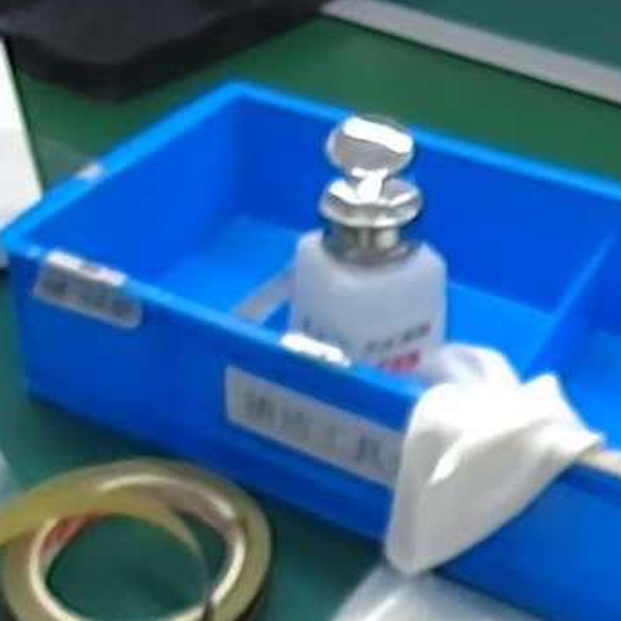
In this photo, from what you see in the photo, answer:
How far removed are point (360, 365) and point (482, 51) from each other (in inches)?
24.10

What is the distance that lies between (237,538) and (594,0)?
2.561 feet

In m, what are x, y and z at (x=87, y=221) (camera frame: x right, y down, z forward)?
(-0.107, -0.043, 0.559)

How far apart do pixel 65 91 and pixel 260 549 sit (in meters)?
0.467

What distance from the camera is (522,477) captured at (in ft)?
1.343

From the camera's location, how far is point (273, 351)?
458 millimetres

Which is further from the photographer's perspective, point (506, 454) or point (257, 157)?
point (257, 157)

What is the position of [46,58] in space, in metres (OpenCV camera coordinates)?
(-0.194, -0.184, 0.844)

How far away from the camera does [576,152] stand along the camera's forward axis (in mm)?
1052

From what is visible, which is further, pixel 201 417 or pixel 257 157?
pixel 257 157

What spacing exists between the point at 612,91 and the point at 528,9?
5.51 inches

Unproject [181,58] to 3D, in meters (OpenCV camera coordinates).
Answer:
(-0.101, -0.196, 0.897)

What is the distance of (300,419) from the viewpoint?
1.548 feet

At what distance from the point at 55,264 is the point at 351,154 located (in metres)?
0.133

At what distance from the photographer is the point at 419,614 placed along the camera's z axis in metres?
0.431

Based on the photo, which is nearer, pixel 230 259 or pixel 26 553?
pixel 26 553

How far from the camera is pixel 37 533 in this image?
18.18 inches

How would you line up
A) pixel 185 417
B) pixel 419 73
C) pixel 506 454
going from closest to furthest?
pixel 506 454 → pixel 185 417 → pixel 419 73

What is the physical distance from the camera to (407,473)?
424mm

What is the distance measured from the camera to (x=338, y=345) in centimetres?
46.2

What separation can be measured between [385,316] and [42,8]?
2.041 feet

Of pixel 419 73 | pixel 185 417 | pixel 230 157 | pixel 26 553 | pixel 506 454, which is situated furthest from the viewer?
pixel 419 73

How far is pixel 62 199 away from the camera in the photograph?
0.535 meters
